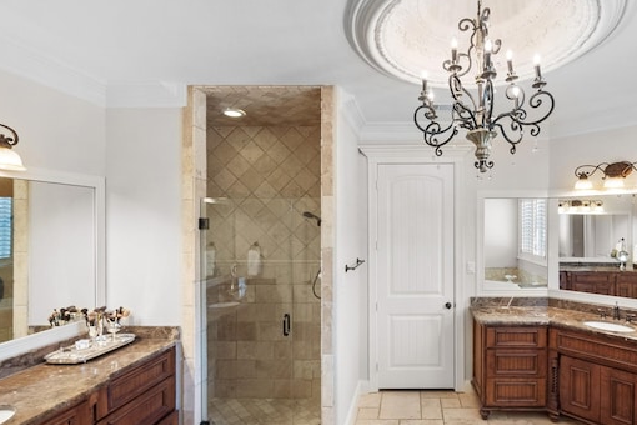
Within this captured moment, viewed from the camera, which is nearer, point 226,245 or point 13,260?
point 13,260

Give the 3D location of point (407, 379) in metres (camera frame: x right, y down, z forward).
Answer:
(0.89, 1.66, 3.43)

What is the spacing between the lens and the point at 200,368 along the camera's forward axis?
2611 millimetres

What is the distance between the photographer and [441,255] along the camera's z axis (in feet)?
11.3

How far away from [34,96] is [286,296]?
1983mm

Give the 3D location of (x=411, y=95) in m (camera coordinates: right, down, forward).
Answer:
(0.70, -0.86, 2.69)

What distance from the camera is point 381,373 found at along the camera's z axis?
345 centimetres

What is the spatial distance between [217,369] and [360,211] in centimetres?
184

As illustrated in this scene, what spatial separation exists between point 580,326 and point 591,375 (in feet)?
1.20

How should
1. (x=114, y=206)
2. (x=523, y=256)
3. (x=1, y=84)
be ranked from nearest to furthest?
(x=1, y=84) < (x=114, y=206) < (x=523, y=256)

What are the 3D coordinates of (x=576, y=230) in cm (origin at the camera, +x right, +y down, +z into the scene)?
(233, 16, 307)

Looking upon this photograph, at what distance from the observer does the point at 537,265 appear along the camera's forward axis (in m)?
3.24

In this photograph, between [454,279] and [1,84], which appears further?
[454,279]

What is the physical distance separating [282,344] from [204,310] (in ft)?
2.10

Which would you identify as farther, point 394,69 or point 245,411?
point 245,411

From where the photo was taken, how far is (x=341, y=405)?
2.55 m

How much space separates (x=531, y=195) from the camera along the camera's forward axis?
3287 millimetres

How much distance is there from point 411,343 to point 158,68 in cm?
309

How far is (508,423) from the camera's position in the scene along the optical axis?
8.98 feet

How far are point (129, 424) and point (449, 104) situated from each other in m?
2.98

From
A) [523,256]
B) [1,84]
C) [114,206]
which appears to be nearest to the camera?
[1,84]

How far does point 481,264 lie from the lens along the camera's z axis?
133 inches

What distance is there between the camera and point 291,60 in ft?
7.21
